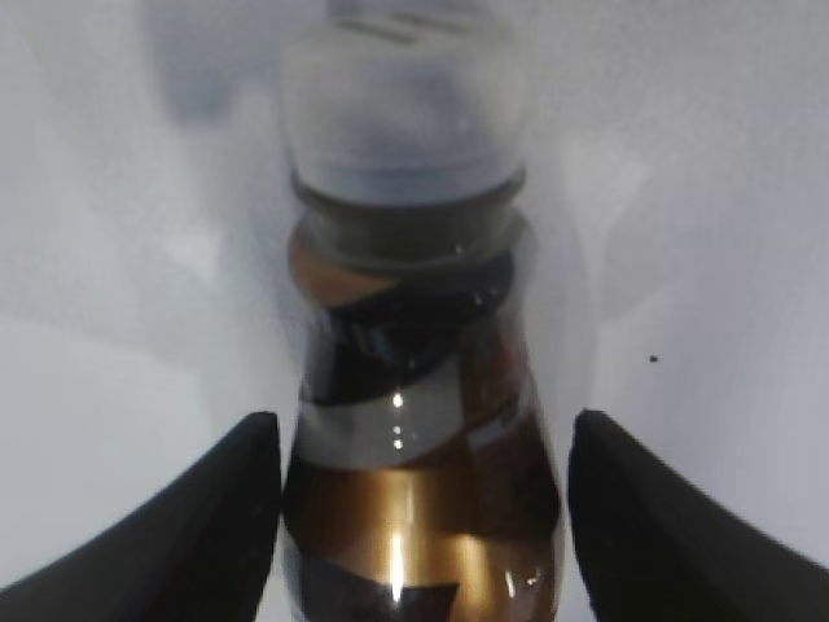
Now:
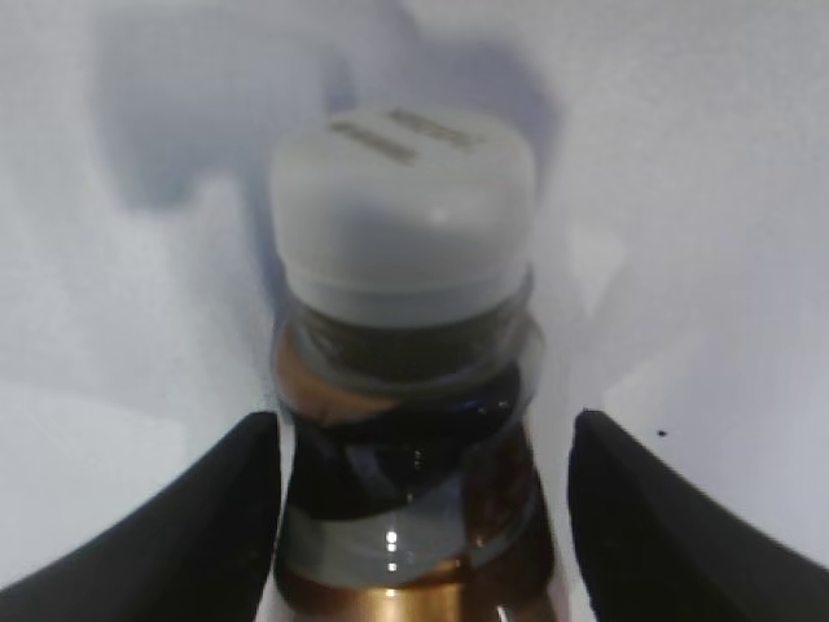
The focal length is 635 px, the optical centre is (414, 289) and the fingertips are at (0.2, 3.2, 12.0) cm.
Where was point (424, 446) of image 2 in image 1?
[425, 324]
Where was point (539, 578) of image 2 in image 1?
[529, 470]
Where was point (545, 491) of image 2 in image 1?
[542, 404]
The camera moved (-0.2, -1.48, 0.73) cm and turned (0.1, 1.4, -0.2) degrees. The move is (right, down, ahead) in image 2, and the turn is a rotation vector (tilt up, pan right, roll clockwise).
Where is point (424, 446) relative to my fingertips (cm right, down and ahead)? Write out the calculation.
Same point in image 1: (425, 324)
Lens distortion: small
With the camera's turn undone = (425, 324) rotated by (-0.1, -1.4, 0.2) degrees = (409, 325)
Shift in y = 325 - 446 = -121 px
Pixels from centre = 325 - 289 = 36 px
Depth = (focal length * move down - pixels from centre * move ahead) / shift = (635 * (-1.48) - 36 * 0.73) / (-121) = (-939.8 - 26.28) / (-121) = -966.08 / (-121) = 8.0 cm
Right of the camera = (x - centre x) * depth / focal length = (424 - 414) * 8.0 / 635 = 0.1 cm
Down from the camera = (y - centre y) * depth / focal length = (446 - 289) * 8.0 / 635 = 2.0 cm
From the fingertips = (right, down, depth) - fingertips = (0.1, 2.0, 8.0) - (0.2, 3.2, 12.0) = (-0.1, -1.2, -4.0) cm
Between the fingers? no
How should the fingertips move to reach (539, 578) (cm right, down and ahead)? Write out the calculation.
Same point in image 1: (529, 470)
Lens distortion: small
With the camera's turn undone = (529, 470) rotated by (-0.1, -1.4, 0.2) degrees = (512, 471)
Shift in y = 471 - 578 = -107 px
Pixels from centre = 471 - 289 = 182 px
Depth = (focal length * move down - pixels from centre * move ahead) / shift = (635 * (-1.48) - 182 * 0.73) / (-107) = (-939.8 - 132.86) / (-107) = -1072.66 / (-107) = 10.0 cm
Right of the camera = (x - centre x) * depth / focal length = (539 - 414) * 10.0 / 635 = 2.0 cm
Down from the camera = (y - centre y) * depth / focal length = (578 - 289) * 10.0 / 635 = 4.6 cm
From the fingertips = (right, down, depth) - fingertips = (2.0, 4.6, 10.0) - (0.2, 3.2, 12.0) = (1.8, 1.4, -2.0) cm
Between the fingers? yes
